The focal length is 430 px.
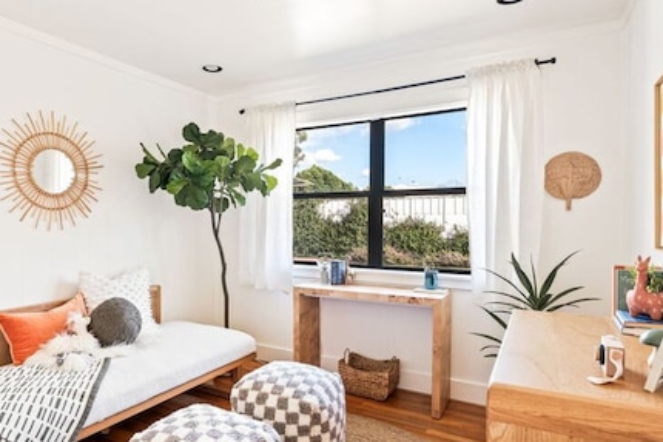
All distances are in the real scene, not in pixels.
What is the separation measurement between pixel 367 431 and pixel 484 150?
1.98m

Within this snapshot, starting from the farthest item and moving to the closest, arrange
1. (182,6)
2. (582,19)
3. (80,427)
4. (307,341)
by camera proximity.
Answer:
(307,341), (582,19), (182,6), (80,427)

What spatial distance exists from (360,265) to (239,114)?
181cm

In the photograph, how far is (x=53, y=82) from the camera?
2726 millimetres

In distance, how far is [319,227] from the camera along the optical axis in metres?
3.84

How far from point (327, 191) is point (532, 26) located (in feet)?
5.97

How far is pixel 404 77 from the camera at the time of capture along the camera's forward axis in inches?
135

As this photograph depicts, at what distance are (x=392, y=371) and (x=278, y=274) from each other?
120 centimetres

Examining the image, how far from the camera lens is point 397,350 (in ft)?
11.3

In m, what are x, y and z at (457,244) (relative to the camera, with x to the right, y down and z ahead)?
(0.91, 0.18, 3.38)

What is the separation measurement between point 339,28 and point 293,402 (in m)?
2.28

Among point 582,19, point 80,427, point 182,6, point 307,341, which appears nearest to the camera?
point 80,427

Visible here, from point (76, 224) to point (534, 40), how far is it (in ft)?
11.0

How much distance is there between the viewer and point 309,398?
6.94 ft

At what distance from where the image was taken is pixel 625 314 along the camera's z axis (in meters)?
1.76

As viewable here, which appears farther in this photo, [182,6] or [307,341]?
[307,341]

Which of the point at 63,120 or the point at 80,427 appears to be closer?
the point at 80,427

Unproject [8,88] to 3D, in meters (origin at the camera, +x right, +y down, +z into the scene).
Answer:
(-2.01, -0.83, 2.46)

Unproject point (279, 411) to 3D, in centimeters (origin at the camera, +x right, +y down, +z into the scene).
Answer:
(-26, 93, 206)

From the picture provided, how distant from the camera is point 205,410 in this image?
1.83 m

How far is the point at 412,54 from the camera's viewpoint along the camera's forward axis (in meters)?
3.35

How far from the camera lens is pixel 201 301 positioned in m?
4.04
